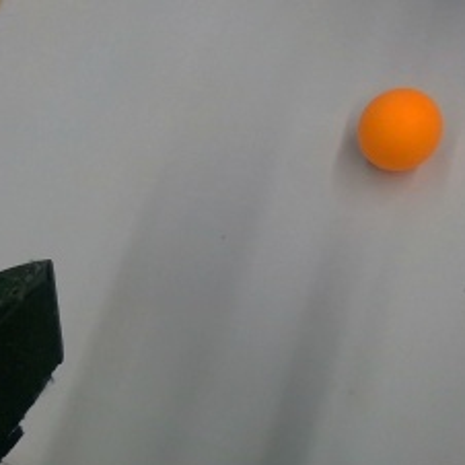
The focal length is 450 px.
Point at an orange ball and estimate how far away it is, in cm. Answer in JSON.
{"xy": [400, 126], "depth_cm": 20.9}
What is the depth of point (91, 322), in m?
0.259
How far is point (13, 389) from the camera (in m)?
0.071
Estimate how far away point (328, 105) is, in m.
0.262
